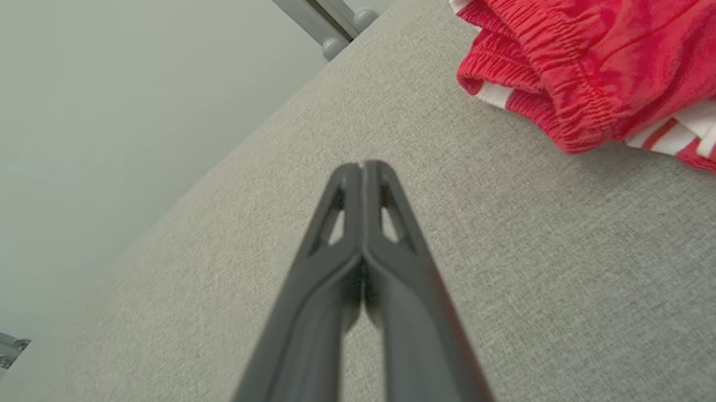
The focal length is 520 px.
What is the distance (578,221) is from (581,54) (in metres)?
0.068

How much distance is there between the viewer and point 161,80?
0.830 metres

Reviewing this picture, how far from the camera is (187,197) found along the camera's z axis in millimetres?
529

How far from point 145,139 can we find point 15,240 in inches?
13.99

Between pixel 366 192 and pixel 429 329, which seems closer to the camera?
pixel 429 329

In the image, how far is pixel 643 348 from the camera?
182mm

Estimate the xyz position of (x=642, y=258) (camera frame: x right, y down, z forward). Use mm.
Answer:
(103, 21, 194)

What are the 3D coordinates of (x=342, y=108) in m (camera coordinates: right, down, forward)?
(-0.012, -0.071, 0.392)

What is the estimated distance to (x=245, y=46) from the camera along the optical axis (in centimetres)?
81.6

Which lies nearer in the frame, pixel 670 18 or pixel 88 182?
pixel 670 18

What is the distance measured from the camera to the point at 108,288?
0.535m

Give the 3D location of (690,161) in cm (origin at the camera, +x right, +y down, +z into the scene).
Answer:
(12.1, -1.4, 18.9)

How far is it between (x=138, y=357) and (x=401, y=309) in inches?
15.19

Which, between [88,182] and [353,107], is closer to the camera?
[353,107]

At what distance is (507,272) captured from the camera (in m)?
0.227

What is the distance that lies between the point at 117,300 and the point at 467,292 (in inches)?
15.19

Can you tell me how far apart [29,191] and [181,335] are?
0.732m

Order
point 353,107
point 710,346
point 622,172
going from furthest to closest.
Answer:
point 353,107 > point 622,172 > point 710,346

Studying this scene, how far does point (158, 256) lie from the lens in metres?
0.486

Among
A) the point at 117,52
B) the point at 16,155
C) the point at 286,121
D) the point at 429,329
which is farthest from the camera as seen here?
the point at 16,155

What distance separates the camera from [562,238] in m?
0.216

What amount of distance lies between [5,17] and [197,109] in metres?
0.314

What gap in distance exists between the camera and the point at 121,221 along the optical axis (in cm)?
100.2
